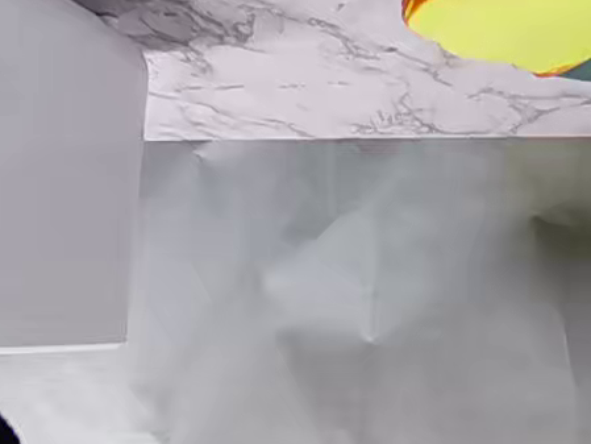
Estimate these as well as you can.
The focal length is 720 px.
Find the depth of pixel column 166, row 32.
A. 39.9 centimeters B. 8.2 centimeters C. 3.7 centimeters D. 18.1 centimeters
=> A.
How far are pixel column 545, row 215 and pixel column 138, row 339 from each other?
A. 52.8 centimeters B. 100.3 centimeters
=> A.
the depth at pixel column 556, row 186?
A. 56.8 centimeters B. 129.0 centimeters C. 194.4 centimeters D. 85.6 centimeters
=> D.
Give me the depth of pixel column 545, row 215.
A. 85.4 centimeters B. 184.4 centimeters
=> A.
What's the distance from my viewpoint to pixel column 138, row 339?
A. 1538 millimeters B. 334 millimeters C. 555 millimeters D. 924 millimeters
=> D.
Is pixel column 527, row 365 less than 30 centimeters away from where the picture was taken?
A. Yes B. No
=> B.
